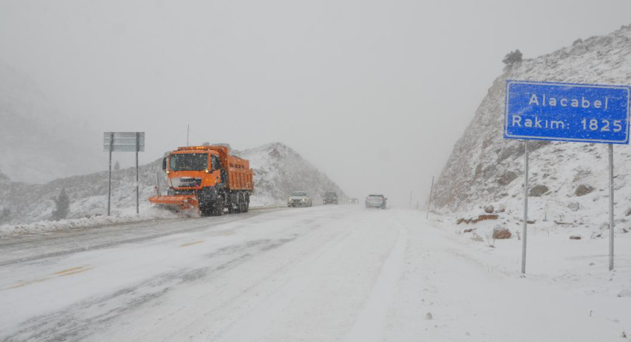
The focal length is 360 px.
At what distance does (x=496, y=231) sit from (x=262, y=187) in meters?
47.9

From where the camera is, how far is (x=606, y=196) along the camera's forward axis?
1174cm

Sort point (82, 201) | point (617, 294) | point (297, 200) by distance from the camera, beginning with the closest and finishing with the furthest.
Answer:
point (617, 294) → point (297, 200) → point (82, 201)

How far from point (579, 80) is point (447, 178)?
572 inches

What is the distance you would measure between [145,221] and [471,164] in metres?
25.1

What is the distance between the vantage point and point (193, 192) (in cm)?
1856

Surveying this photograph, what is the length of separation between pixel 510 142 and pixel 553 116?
20.7m

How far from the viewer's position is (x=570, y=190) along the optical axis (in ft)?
44.7

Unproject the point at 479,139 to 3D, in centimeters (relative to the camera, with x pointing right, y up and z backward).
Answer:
(1568, 301, -3342)

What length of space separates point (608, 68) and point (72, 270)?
102 feet

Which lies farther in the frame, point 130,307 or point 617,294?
point 617,294

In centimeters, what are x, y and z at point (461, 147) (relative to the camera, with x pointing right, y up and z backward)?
(1591, 255, -3834)

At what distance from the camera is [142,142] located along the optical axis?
2115 cm

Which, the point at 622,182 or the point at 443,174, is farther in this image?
the point at 443,174

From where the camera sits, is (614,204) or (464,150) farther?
(464,150)

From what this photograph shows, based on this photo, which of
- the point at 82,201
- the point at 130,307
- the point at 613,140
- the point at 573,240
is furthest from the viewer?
the point at 82,201

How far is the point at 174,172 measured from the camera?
18832 mm

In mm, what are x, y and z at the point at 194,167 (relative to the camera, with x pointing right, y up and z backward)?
(-6202, 153, -18889)

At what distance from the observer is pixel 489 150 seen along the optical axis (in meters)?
27.8

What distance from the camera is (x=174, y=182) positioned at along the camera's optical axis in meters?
18.7

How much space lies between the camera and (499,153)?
25533mm

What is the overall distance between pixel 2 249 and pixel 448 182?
110 feet

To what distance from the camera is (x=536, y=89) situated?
7.00 m
